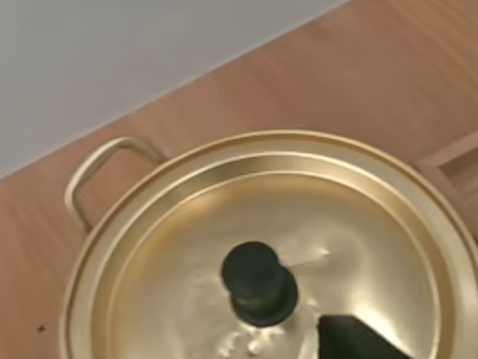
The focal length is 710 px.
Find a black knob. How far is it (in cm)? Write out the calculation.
Location: (260, 280)
Opposite edges: (240, 246), (278, 324)
Size in the image = sqrt((278 - 240)**2 + (324 - 246)**2) = 87 px
Physical size ~ 3.4 cm
Depth = focal length * physical size / size in the image = 710 * 3.4 / 87 = 27.7 cm
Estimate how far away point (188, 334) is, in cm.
27.9
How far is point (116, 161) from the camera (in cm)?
44.0
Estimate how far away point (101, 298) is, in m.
0.301
